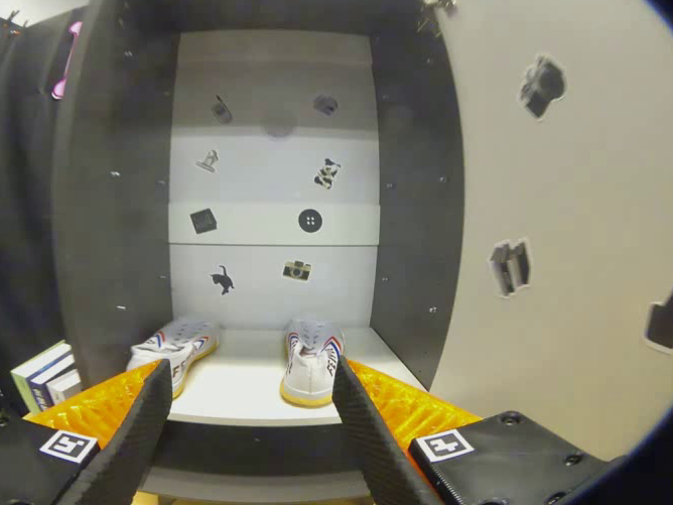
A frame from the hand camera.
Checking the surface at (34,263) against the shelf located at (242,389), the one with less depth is the shelf located at (242,389).
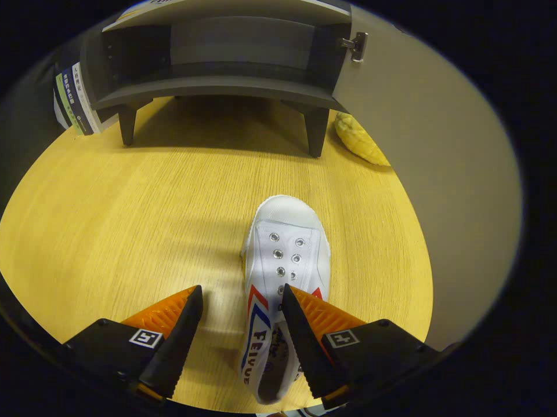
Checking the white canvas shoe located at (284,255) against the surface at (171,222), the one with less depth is the white canvas shoe located at (284,255).
